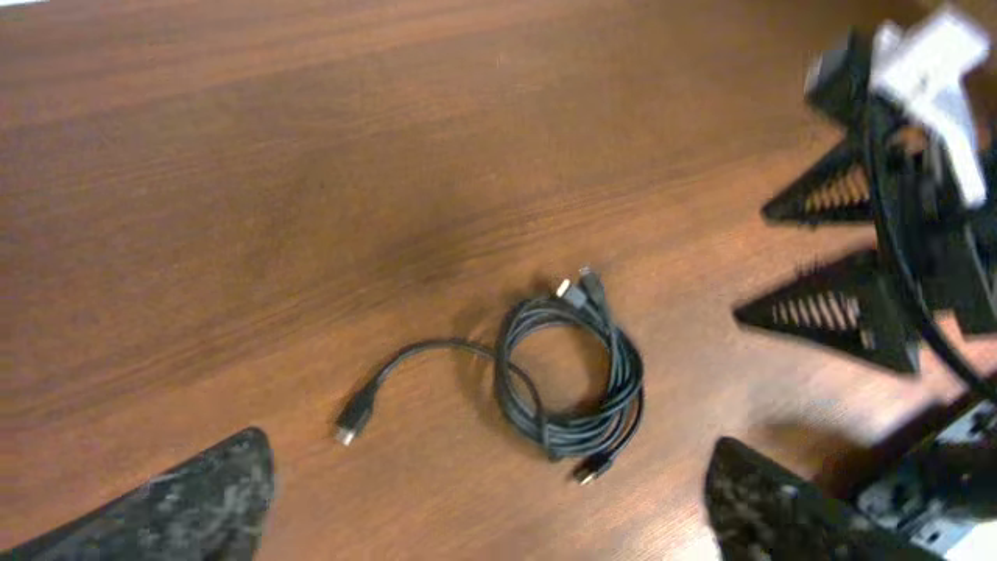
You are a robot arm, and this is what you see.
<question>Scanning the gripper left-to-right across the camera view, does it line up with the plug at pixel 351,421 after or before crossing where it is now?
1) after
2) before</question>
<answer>2) before</answer>
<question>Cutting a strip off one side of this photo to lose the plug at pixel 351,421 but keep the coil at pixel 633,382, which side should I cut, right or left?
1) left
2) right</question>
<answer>1) left</answer>
